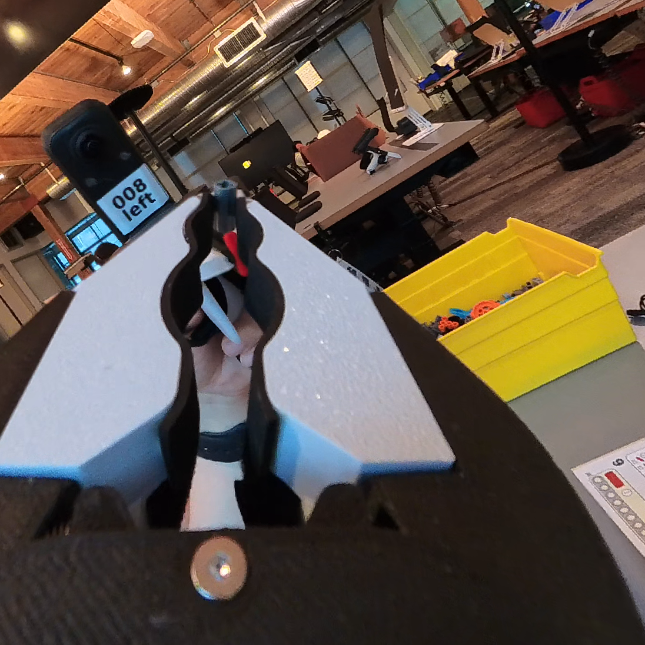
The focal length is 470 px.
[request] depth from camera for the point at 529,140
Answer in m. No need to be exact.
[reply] I'd estimate 4.24 m.
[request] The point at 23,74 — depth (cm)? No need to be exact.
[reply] 242 cm, roughly.
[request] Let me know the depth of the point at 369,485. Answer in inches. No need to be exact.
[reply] I'd say 3 in.
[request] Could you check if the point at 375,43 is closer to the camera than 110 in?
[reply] Yes.
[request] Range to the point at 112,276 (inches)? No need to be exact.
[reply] Looks like 4 in.
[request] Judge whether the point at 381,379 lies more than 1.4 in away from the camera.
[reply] Yes.
